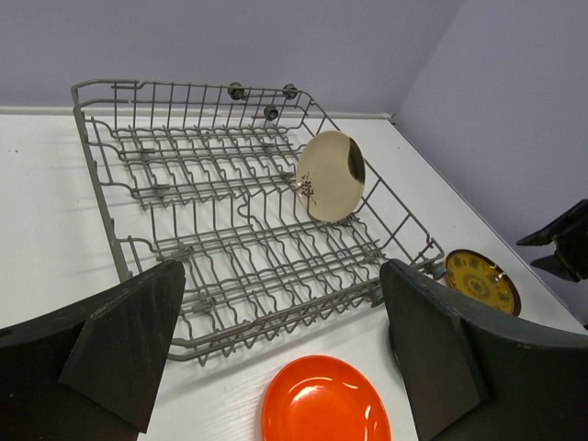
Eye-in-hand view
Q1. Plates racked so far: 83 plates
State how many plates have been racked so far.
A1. 83 plates

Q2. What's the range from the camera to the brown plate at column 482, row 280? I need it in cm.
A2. 65.6

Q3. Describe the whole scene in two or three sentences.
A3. A grey wire dish rack sits on a white surface with a cream plate standing upright in it. An orange-red plate, a brownish plate and a partly hidden dark plate lie outside the rack. Two dark gripper fingers reach in from the bottom, and part of another dark device shows at the right edge.

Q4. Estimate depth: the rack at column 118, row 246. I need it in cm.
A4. 37.2

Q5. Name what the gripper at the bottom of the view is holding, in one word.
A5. Nothing

